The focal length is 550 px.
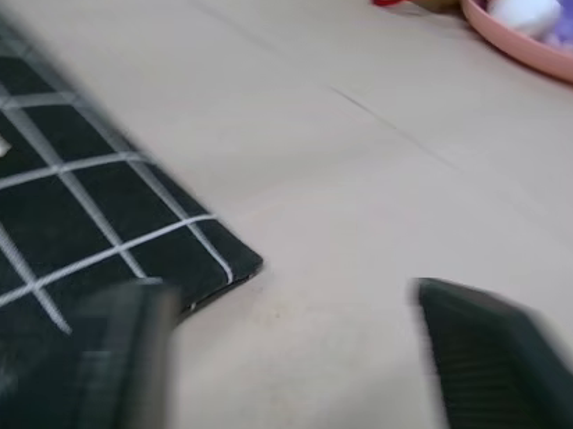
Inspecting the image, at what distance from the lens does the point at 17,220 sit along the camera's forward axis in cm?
17.1

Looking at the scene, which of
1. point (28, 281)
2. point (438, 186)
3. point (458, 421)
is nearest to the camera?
point (458, 421)

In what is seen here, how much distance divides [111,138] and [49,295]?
9.1cm

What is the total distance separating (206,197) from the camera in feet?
0.786

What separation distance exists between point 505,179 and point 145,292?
0.282 meters

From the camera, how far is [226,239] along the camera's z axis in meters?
0.205

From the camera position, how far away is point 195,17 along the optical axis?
0.396 m

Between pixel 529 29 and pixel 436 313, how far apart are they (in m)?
0.456

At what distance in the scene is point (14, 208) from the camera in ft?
0.573

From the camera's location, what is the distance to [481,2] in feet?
1.694

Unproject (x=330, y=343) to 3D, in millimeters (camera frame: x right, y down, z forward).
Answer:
(15, 45, 192)

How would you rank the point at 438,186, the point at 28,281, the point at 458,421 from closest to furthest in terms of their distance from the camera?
the point at 458,421
the point at 28,281
the point at 438,186

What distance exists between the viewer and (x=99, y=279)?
16.7 cm

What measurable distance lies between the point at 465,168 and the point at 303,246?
0.442 ft

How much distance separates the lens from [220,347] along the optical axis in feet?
0.595

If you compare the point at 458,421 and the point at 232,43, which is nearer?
the point at 458,421

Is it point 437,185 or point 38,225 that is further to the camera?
point 437,185

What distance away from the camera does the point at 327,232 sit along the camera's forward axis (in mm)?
243

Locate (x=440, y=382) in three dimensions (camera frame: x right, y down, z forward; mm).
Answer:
(26, 29, 95)

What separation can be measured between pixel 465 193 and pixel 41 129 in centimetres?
21.3

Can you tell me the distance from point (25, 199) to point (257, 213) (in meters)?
0.098

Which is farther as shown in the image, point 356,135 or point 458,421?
point 356,135

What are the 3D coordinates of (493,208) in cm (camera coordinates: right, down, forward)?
(10.7, -0.3, 29.5)
